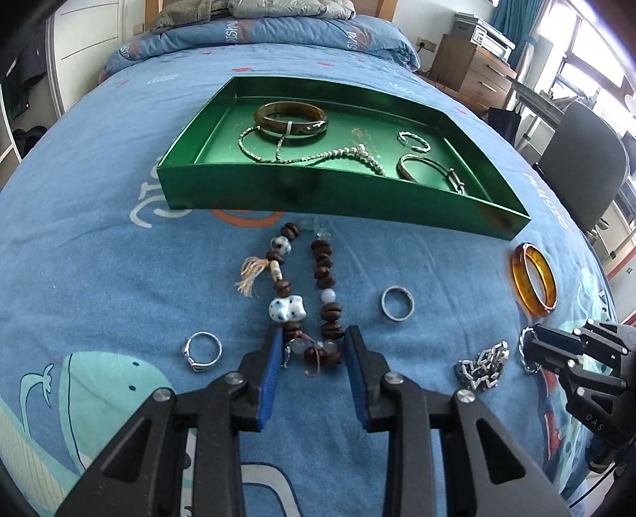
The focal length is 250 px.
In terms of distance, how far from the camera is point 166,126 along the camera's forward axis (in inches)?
7.87

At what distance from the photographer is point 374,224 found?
156 mm

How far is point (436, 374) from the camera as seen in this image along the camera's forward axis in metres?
0.112

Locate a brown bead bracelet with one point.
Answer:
[324,274]

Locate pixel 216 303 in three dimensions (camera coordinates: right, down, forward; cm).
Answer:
(-5.0, 1.8, 11.6)

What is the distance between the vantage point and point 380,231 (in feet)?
0.505

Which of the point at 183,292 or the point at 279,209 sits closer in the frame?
the point at 183,292

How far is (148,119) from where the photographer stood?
0.696ft

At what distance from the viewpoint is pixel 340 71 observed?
43.1 centimetres

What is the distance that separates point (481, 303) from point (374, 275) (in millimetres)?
82

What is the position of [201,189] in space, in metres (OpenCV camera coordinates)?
(-0.067, -0.047, 0.129)

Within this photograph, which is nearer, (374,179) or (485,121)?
(374,179)

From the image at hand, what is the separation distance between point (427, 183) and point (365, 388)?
18.9cm

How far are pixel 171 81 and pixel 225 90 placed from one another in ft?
0.904

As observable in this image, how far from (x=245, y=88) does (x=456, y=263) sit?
12.08 inches

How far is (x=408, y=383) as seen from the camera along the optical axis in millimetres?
73

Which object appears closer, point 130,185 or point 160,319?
point 160,319

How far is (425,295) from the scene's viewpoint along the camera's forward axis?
0.135 meters

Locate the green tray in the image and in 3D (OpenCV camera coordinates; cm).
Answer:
(318,198), at (0.2, -4.2, 14.3)
